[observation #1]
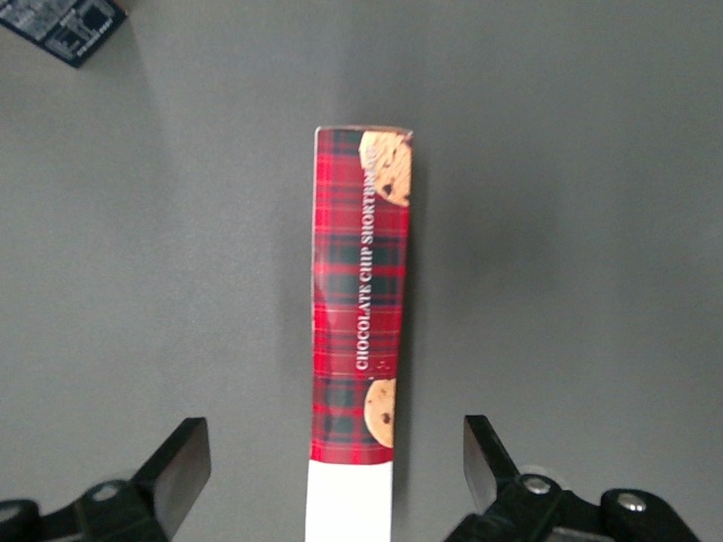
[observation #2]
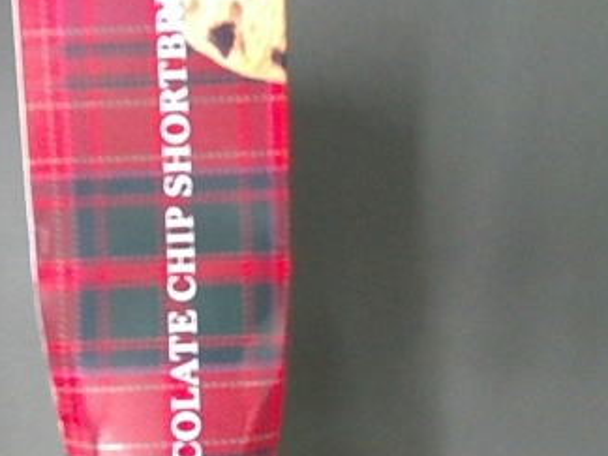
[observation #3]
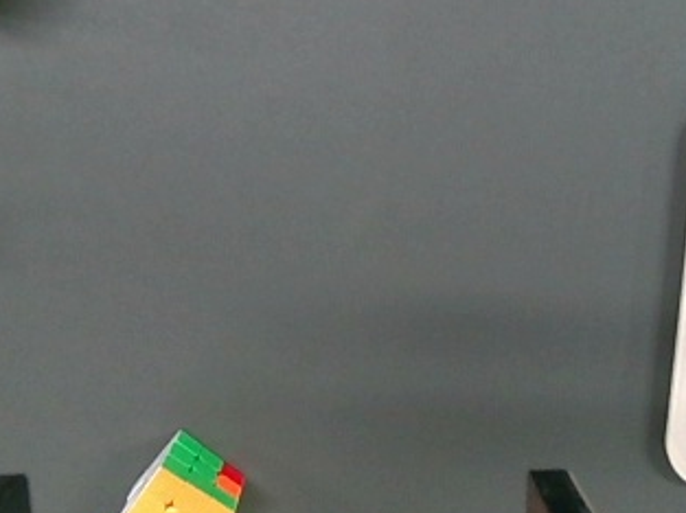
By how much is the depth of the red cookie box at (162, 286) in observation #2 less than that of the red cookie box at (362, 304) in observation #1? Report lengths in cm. 8.0
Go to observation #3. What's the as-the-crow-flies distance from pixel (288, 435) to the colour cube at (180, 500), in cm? 8.9
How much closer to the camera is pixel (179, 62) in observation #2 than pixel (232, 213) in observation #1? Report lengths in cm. 15.0
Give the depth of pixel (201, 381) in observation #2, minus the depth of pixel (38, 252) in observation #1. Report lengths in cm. -14.6
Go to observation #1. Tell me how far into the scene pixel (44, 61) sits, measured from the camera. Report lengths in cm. 24.6
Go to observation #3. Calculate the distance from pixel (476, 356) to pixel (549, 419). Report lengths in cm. 6.7
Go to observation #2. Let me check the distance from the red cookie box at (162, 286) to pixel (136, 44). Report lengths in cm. 3.8
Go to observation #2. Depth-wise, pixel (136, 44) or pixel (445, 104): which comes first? pixel (136, 44)
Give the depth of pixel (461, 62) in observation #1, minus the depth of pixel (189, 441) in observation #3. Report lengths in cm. -30.9
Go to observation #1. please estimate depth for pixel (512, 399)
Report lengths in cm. 29.4
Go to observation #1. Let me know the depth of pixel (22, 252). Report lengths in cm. 26.0
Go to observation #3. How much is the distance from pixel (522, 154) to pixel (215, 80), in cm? 20.1
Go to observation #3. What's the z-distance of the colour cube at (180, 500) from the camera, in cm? 52.3
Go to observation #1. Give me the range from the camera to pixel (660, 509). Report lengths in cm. 9.1
